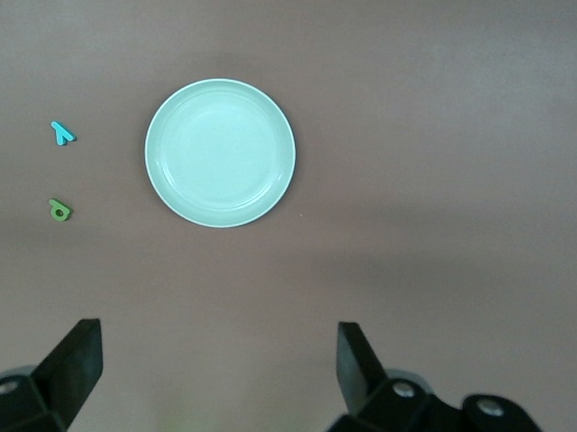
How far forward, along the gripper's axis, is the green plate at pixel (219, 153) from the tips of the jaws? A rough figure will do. approximately 0.40 m
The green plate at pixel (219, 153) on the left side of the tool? yep
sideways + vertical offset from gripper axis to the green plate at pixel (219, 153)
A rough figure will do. left by 0.03 m, up by 0.06 m
